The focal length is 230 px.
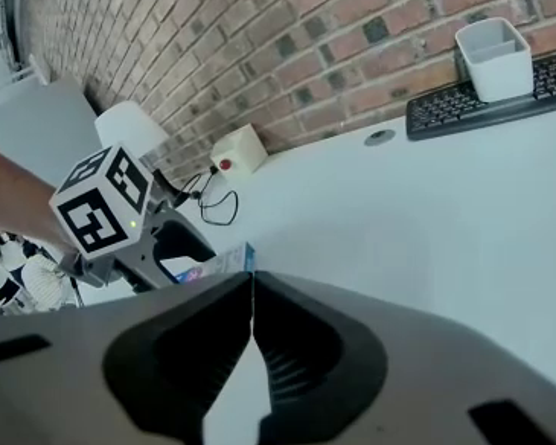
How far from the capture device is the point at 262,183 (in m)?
0.50

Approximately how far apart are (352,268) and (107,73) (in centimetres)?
113.4

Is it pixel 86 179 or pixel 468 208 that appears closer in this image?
pixel 86 179

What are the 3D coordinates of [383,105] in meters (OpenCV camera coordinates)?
(0.222, -0.228, 0.412)

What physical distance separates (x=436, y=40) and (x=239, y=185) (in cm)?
52.4

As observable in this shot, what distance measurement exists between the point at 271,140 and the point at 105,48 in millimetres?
789

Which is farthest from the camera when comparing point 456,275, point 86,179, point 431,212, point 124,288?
point 124,288

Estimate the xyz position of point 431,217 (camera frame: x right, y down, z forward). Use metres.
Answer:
(0.156, 0.001, 0.216)

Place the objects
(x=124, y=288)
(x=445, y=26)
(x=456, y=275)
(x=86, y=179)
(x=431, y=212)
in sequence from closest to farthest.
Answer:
(x=86, y=179)
(x=456, y=275)
(x=431, y=212)
(x=445, y=26)
(x=124, y=288)

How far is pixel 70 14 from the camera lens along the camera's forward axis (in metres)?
0.51

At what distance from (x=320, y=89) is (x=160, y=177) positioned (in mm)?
552

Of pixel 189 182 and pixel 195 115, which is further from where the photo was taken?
pixel 189 182

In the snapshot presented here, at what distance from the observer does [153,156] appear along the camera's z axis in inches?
37.89

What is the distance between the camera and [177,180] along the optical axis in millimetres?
1005

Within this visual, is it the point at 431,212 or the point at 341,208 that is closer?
the point at 431,212

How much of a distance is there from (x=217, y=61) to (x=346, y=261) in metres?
0.56

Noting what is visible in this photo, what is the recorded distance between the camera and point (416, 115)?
328 millimetres

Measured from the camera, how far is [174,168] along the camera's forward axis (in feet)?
3.09

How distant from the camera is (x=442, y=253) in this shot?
18.5 cm

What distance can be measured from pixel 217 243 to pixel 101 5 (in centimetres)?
93.7

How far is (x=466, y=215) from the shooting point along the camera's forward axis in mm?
192

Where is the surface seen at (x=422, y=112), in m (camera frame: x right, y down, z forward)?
(0.248, -0.171, 0.324)

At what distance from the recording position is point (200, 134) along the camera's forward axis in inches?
28.00
